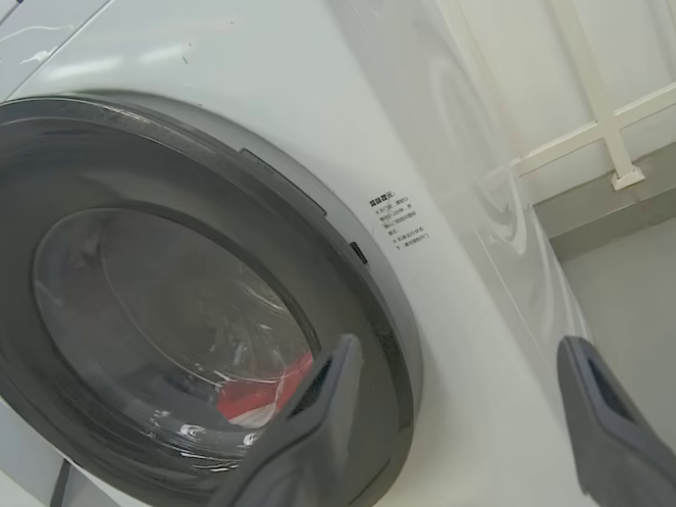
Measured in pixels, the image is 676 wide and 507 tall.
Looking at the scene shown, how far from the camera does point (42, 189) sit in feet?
1.446

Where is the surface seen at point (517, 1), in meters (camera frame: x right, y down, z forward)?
(0.364, -0.523, 0.984)

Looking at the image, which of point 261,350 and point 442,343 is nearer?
point 442,343

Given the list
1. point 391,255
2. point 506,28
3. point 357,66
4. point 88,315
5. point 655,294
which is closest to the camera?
point 357,66

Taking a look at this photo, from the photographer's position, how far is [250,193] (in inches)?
14.00

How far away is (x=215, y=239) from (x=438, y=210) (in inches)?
6.82

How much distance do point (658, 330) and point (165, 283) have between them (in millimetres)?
729

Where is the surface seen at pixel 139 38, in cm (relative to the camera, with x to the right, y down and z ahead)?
(-13.7, -15.1, 38.2)

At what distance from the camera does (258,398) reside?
60.6 cm

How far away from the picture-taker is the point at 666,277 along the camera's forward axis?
82.8 cm

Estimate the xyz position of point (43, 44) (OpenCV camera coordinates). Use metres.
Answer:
(-0.214, -0.154, 0.409)

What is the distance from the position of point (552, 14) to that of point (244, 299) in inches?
34.15

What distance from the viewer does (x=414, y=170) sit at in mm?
360

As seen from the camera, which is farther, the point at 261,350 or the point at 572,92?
the point at 572,92

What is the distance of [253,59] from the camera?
361 millimetres

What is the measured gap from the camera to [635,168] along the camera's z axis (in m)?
1.030

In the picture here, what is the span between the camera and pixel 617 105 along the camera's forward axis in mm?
1026

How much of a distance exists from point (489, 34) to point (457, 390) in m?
0.860

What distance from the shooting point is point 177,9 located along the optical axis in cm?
36.3

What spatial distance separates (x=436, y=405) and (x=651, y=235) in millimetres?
784

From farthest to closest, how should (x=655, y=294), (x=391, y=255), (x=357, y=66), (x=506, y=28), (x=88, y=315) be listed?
1. (x=506, y=28)
2. (x=655, y=294)
3. (x=88, y=315)
4. (x=391, y=255)
5. (x=357, y=66)

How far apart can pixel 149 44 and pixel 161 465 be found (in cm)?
43.9

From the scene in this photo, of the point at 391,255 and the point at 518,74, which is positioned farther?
the point at 518,74
